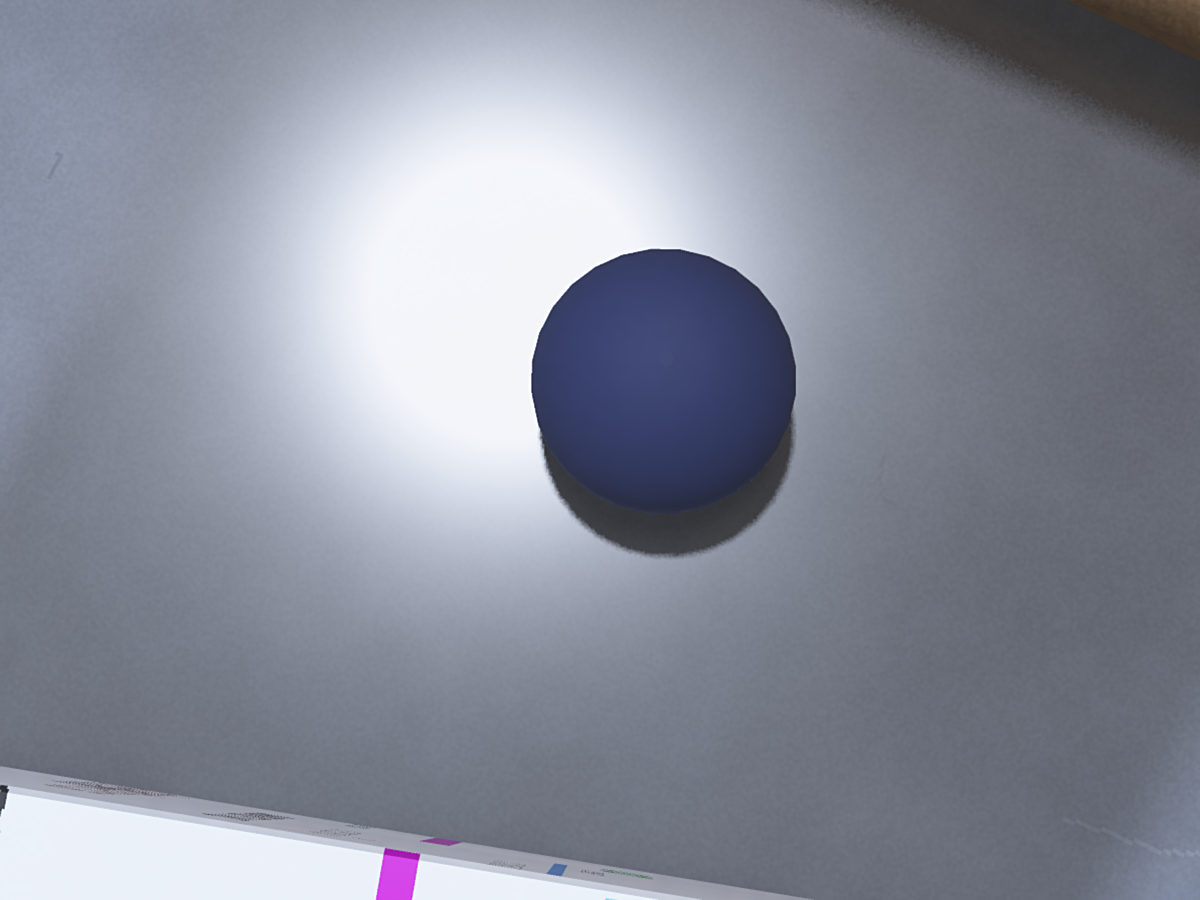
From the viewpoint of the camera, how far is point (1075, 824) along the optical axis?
401 millimetres

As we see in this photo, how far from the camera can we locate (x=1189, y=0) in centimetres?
39.6

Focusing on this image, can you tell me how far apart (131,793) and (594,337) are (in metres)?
0.092

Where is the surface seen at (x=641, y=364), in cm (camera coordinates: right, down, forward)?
(0.6, -1.2, 37.0)

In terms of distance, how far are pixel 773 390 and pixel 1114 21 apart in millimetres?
92

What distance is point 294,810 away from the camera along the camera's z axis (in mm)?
401

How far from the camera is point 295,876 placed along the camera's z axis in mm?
304

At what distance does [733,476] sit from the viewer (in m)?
0.380

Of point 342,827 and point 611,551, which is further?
point 611,551

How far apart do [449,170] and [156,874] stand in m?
0.148

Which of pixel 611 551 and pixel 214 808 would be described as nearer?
pixel 214 808

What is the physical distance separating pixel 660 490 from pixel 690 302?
28mm

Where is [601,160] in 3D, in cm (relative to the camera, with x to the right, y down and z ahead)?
(0.0, -4.6, 41.5)

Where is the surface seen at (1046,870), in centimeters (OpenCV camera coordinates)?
(6.9, 6.5, 40.0)

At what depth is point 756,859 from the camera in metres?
0.400

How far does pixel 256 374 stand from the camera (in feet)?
1.346

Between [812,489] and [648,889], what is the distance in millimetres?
111

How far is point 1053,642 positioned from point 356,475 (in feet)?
0.367

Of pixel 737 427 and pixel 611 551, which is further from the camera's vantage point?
pixel 611 551

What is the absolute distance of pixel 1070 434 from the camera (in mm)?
409

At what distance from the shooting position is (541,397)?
382 mm
